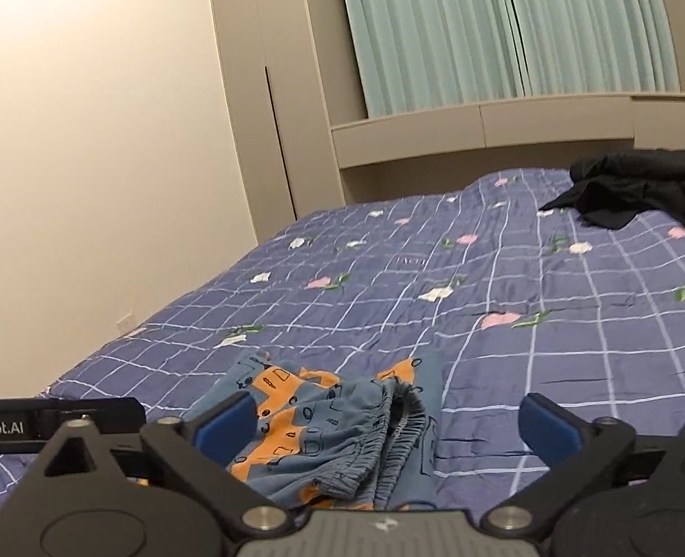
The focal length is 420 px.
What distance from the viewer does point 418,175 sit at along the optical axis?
1.96 meters

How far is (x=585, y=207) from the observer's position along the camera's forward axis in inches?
27.99

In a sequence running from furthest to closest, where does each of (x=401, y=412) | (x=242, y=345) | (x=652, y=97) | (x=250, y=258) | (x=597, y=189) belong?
(x=652, y=97) > (x=250, y=258) > (x=597, y=189) > (x=242, y=345) > (x=401, y=412)

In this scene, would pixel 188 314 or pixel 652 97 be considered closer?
pixel 188 314

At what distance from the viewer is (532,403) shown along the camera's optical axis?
0.370 feet

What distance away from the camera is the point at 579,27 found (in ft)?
5.44

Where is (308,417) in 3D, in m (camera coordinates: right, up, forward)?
(-0.028, -0.108, 0.314)

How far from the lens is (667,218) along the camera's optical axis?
0.55m

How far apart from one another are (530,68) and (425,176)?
85.8cm

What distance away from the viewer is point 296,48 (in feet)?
5.96

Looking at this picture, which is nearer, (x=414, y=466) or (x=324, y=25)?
(x=414, y=466)

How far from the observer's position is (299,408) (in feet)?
1.05

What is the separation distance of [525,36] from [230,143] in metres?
1.66

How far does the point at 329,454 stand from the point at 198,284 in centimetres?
172.4

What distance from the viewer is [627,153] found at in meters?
0.80

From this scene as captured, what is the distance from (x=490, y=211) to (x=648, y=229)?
402mm

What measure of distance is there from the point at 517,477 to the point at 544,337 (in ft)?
0.56

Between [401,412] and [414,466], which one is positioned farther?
[401,412]

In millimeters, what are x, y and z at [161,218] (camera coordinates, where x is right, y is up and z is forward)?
(-783, 259, 1672)

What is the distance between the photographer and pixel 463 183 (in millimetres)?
1879

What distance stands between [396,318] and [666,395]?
337 millimetres

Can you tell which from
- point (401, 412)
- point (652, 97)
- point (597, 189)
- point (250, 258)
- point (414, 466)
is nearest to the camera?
point (414, 466)

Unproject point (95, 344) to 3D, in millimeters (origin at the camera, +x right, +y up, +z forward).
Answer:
(-918, -229, 1336)
